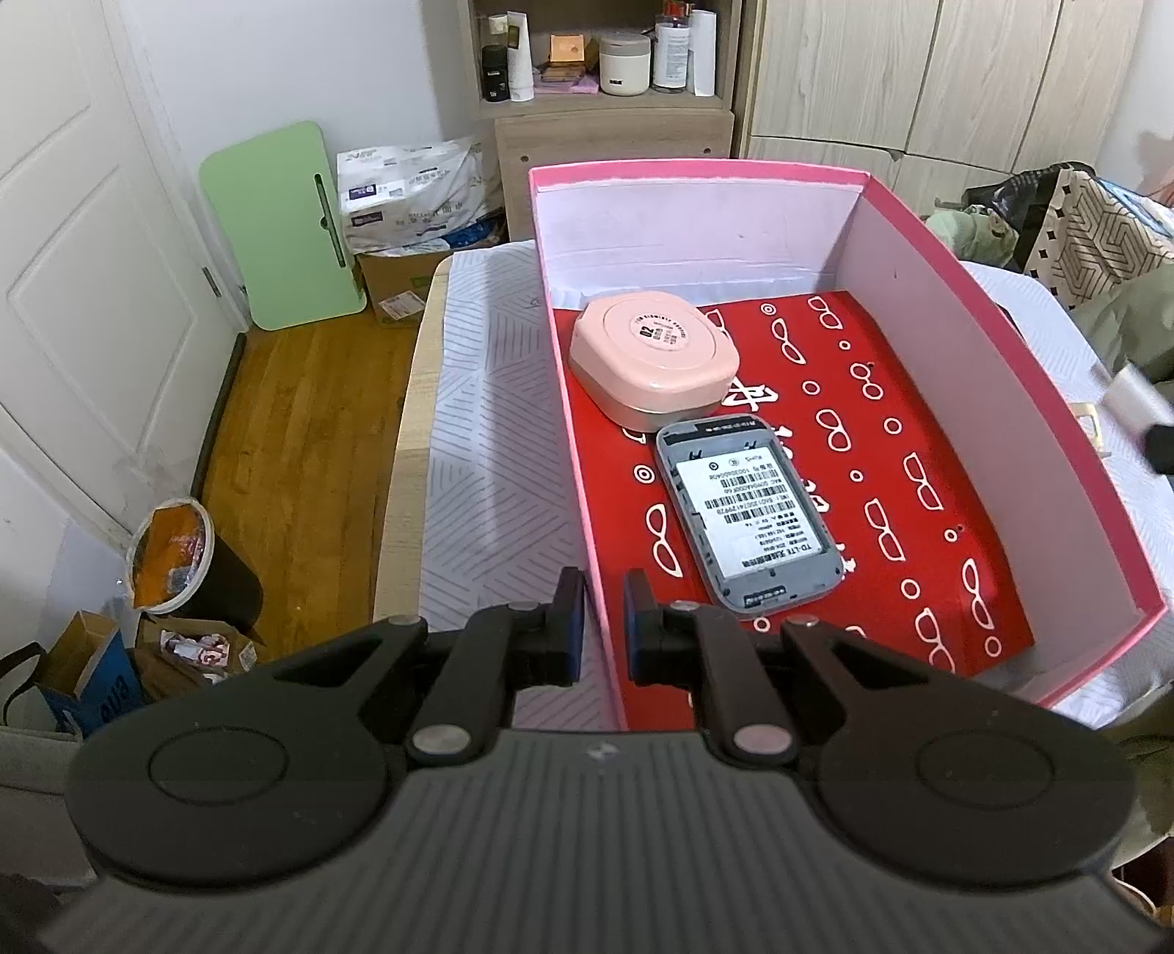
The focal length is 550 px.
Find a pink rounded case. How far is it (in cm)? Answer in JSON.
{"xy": [654, 357], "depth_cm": 25.4}
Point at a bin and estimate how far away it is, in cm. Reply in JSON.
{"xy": [197, 572], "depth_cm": 73.5}
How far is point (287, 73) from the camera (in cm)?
89.8
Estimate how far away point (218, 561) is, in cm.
79.2
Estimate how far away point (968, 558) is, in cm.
21.0
